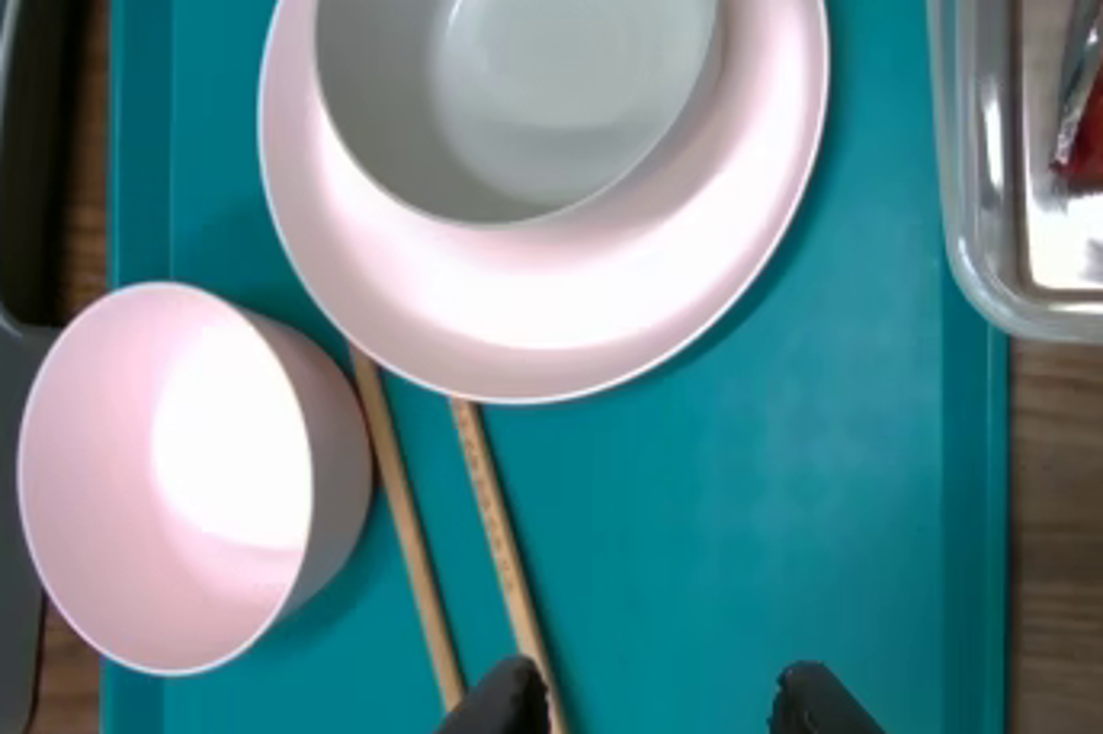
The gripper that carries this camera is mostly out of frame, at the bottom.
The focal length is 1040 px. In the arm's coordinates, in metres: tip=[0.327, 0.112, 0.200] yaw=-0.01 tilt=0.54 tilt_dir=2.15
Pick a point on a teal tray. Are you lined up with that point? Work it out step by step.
Teal tray: pixel (886, 600)
Going straight down, the gripper lands at: (891, 472)
Error right in the picture ≈ -0.001 m
Error up in the picture ≈ -0.036 m
Picture right, in the arm's axes = (cos(yaw), sin(yaw)) = (cos(-0.01), sin(-0.01)) = (1.000, -0.010)
Picture up, in the arm's axes = (-sin(yaw), cos(yaw)) = (0.010, 1.000)
Move = error right · picture right + error up · picture up = -0.001 · (1.000, -0.010) + (-0.036) · (0.010, 1.000) = (-0.001, -0.036) m
Target = tip + move = (0.327, 0.112) + (-0.001, -0.036) = (0.326, 0.076) m
Distance to move = √((-0.001)² + (-0.036)²) = 0.036 m
Lined up (within 0.02 m)? 0.036 ≥ 0.02, so no
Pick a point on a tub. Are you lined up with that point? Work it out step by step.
Tub: pixel (969, 84)
Going straight down, the gripper lands at: (891, 472)
Error right in the picture ≈ 0.024 m
Error up in the picture ≈ 0.083 m
Picture right, in the arm's axes = (cos(yaw), sin(yaw)) = (cos(-0.01), sin(-0.01)) = (1.000, -0.010)
Picture up, in the arm's axes = (-sin(yaw), cos(yaw)) = (0.010, 1.000)
Move = error right · picture right + error up · picture up = 0.024 · (1.000, -0.010) + 0.083 · (0.010, 1.000) = (0.025, 0.083) m
Target = tip + move = (0.327, 0.112) + (0.025, 0.083) = (0.352, 0.195) m
Distance to move = √(0.025² + 0.083²) = 0.087 m
Lined up (within 0.02 m)? 0.087 ≥ 0.02, so no
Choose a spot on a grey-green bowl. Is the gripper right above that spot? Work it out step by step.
Grey-green bowl: pixel (521, 36)
Going straight down, the gripper lands at: (891, 472)
Error right in the picture ≈ -0.112 m
Error up in the picture ≈ 0.130 m
Picture right, in the arm's axes = (cos(yaw), sin(yaw)) = (cos(-0.01), sin(-0.01)) = (1.000, -0.010)
Picture up, in the arm's axes = (-sin(yaw), cos(yaw)) = (0.010, 1.000)
Move = error right · picture right + error up · picture up = -0.112 · (1.000, -0.010) + 0.130 · (0.010, 1.000) = (-0.111, 0.131) m
Target = tip + move = (0.327, 0.112) + (-0.111, 0.131) = (0.216, 0.243) m
Distance to move = √((-0.111)² + 0.131²) = 0.172 m
Lined up (within 0.02 m)? 0.172 ≥ 0.02, so no
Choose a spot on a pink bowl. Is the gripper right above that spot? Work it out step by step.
Pink bowl: pixel (187, 469)
Going straight down, the gripper lands at: (891, 472)
Error right in the picture ≈ -0.243 m
Error up in the picture ≈ -0.010 m
Picture right, in the arm's axes = (cos(yaw), sin(yaw)) = (cos(-0.01), sin(-0.01)) = (1.000, -0.010)
Picture up, in the arm's axes = (-sin(yaw), cos(yaw)) = (0.010, 1.000)
Move = error right · picture right + error up · picture up = -0.243 · (1.000, -0.010) + (-0.010) · (0.010, 1.000) = (-0.243, -0.008) m
Target = tip + move = (0.327, 0.112) + (-0.243, -0.008) = (0.084, 0.104) m
Distance to move = √((-0.243)² + (-0.008)²) = 0.243 m
Lined up (within 0.02 m)? 0.243 ≥ 0.02, so no
